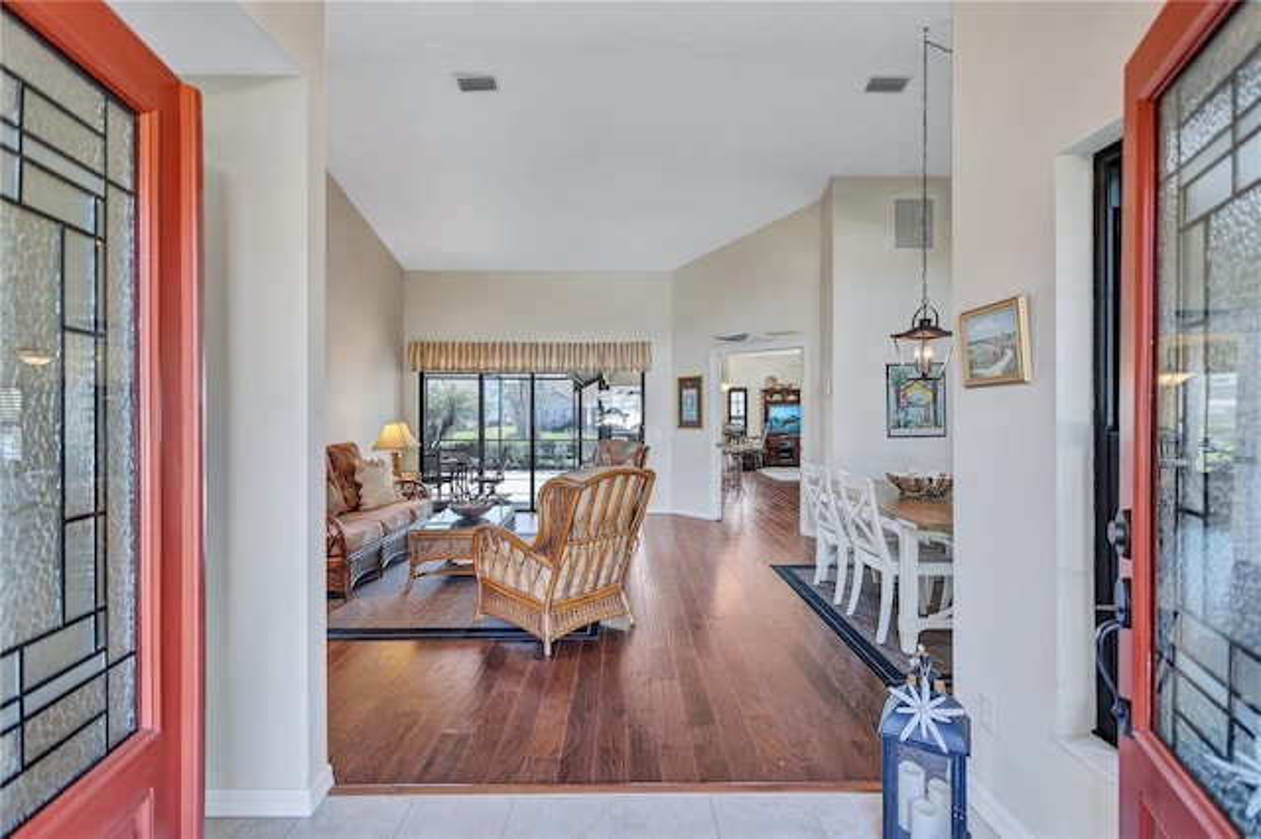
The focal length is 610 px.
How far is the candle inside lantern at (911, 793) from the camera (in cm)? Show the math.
Edges: (910, 760), (908, 831)
True size ~ 20.6 cm
Apparent size = sqrt((910 - 908)**2 + (831 - 760)**2) = 71 px
Depth = focal length * true size / apparent size = 610 * 20.6 / 71 = 177.0 cm
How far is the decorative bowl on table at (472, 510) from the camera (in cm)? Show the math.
Edges: (449, 505), (496, 503)
True size ~ 37.5 cm
Apparent size = sqrt((496 - 449)**2 + (505 - 503)**2) = 47 px
Depth = focal length * true size / apparent size = 610 * 37.5 / 47 = 486.7 cm
